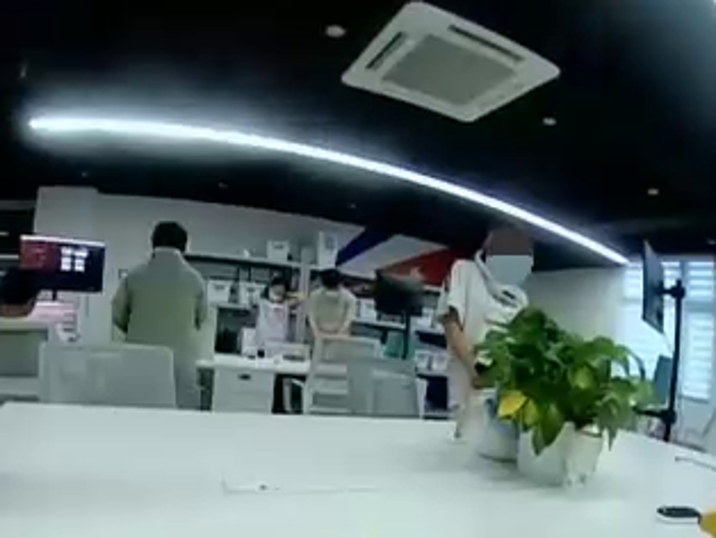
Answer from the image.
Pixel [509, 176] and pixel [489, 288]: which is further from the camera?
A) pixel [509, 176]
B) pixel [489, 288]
A)
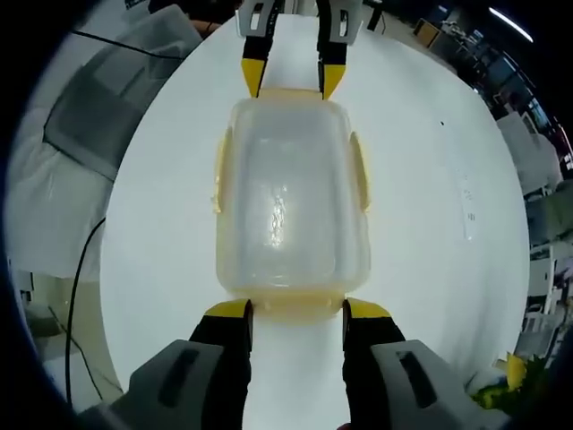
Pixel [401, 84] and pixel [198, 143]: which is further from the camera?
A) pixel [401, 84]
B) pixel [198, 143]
A)
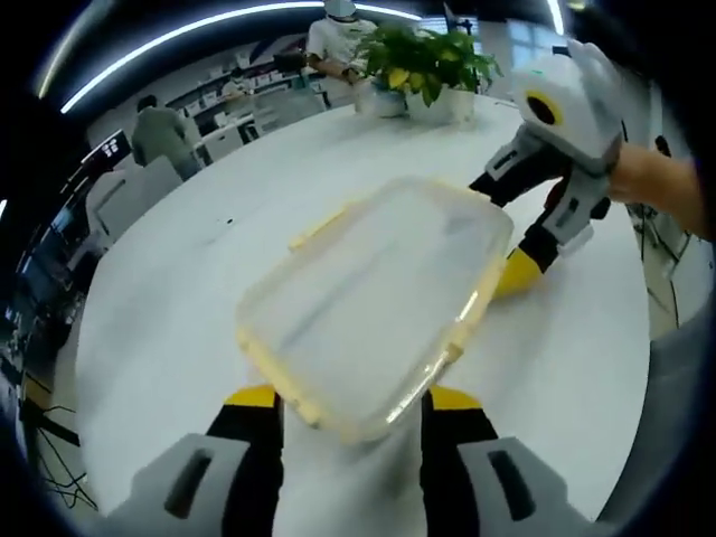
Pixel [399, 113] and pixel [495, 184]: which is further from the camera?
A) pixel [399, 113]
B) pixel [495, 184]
A)
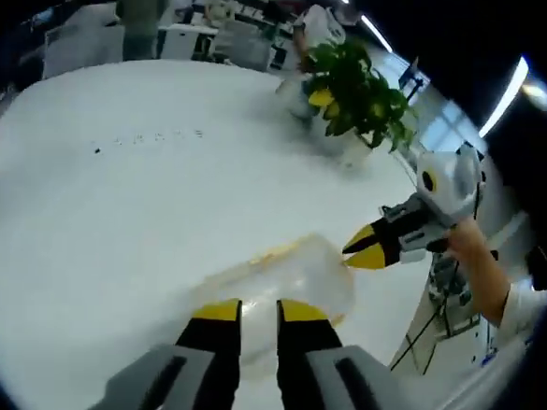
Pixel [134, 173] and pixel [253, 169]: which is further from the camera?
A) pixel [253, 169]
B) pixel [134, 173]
A)
